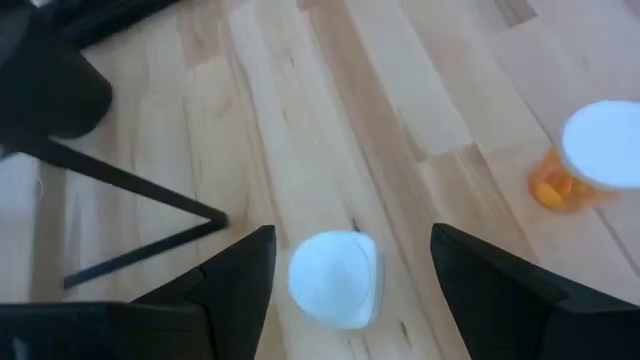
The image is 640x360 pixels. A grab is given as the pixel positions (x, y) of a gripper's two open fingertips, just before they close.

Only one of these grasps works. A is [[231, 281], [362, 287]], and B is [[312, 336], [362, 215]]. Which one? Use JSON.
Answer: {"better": "B", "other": "finger_hits_object"}

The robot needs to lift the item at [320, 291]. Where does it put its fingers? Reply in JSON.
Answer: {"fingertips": [[333, 345], [356, 218]]}

